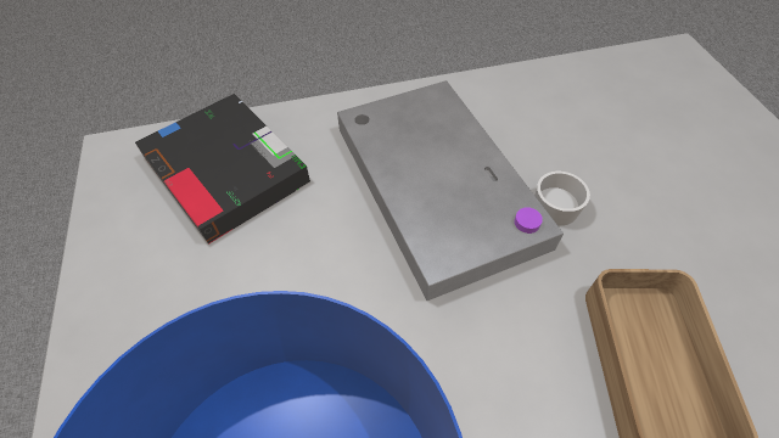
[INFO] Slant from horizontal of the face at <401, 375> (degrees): 87
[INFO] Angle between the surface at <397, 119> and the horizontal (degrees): 0
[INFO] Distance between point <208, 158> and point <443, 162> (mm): 210
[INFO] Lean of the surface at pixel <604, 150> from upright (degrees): 90
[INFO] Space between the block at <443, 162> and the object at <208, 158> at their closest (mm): 47
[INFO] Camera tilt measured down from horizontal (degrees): 55
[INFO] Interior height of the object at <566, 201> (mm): 18
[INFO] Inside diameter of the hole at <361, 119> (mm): 14
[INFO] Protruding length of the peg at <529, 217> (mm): 7
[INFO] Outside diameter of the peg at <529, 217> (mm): 21
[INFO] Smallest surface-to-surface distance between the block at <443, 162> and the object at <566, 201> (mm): 4
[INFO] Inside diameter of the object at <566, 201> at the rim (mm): 38
